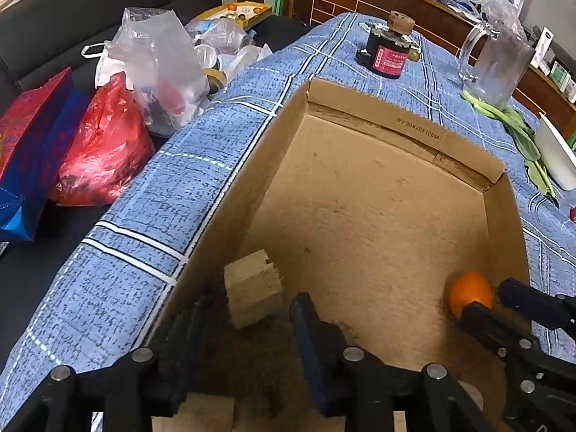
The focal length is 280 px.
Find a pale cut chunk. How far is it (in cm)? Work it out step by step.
Pixel: (253, 287)
Opposite edges: (241, 258), (262, 319)
Span in pixels = √((262 - 241)² + (319 - 258)²) = 65 px
Physical span ≈ 3.1 cm
Depth = focal length × physical span / span in pixels = 280 × 3.1 / 65 = 13.4 cm
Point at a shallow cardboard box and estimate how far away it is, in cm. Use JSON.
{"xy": [411, 128], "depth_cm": 19.9}
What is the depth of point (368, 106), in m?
0.204
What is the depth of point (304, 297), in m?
0.110
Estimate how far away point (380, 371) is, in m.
0.067
